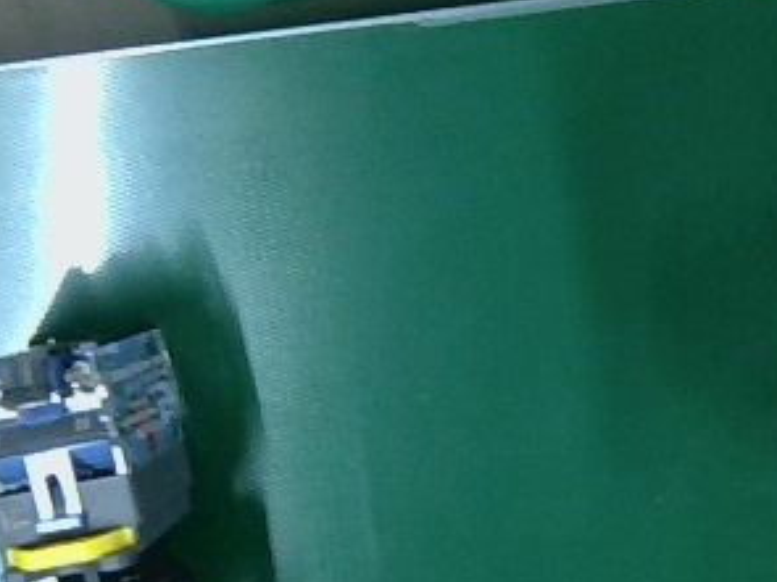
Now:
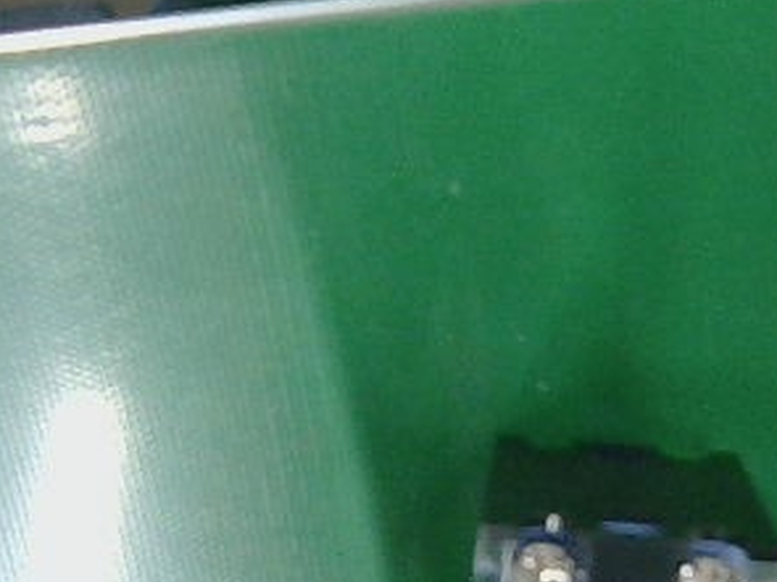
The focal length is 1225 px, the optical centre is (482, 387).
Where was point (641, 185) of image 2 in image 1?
[444, 135]
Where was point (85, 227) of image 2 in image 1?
[129, 164]
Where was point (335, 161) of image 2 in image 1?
[270, 123]
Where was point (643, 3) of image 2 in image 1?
[438, 31]
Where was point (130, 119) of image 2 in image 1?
[155, 101]
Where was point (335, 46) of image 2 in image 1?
[269, 58]
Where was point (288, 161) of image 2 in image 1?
[243, 124]
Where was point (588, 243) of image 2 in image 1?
[415, 170]
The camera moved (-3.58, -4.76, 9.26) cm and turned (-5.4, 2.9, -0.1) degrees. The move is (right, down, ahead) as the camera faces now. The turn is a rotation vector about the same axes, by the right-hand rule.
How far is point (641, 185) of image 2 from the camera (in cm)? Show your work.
Same point in image 1: (444, 135)
Lens distortion: small
Corrected for the turn = (444, 135) rotated by (5.4, -2.9, 0.1) degrees = (381, 11)
Shift in x = 381 − 641 = -260 px
Pixels from centre = 381 − 482 = -101 px
Depth = (focal length × move right − pixels from centre × move ahead) ÷ shift = (1225 × (-3.58) − (-101) × 9.26) ÷ (-260) = (-4385.5 − (-935.26)) ÷ (-260) = -3450.24 ÷ (-260) = 13.3 cm
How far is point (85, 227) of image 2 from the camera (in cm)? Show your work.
Same point in image 1: (129, 164)
Lens distortion: small
Corrected for the turn = (129, 164) rotated by (5.4, -2.9, 0.1) degrees = (53, 37)
Shift in y = 37 − 227 = -190 px
Pixels from centre = 37 − 387 = -350 px
Depth = (focal length × move down − pixels from centre × move ahead) ÷ shift = (1225 × (-4.76) − (-350) × 9.26) ÷ (-190) = (-5831 − (-3241)) ÷ (-190) = -2590 ÷ (-190) = 13.6 cm
